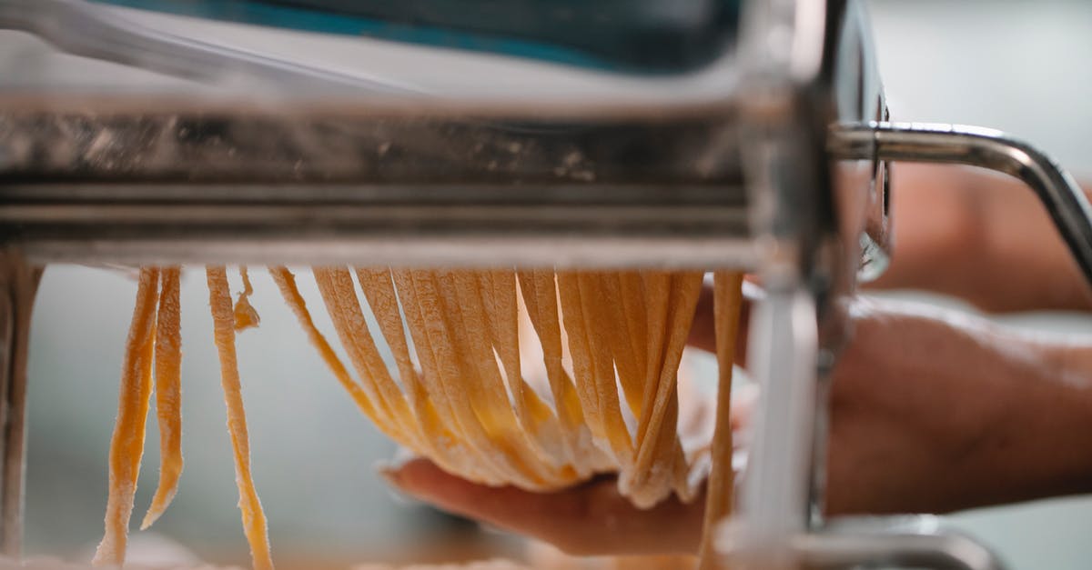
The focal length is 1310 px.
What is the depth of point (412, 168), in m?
0.24
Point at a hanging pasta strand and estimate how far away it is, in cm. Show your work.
Location: (129, 421)
Edges: (111, 563), (151, 267)
Apparent size = √((151 - 111)² + (563 - 267)²) = 299 px
True size ≈ 6.7 cm
Distance from the camera = focal length · true size / apparent size = 1310 · 6.7 / 299 = 29.4 cm
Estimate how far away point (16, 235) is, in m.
0.26
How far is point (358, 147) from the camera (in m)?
0.24
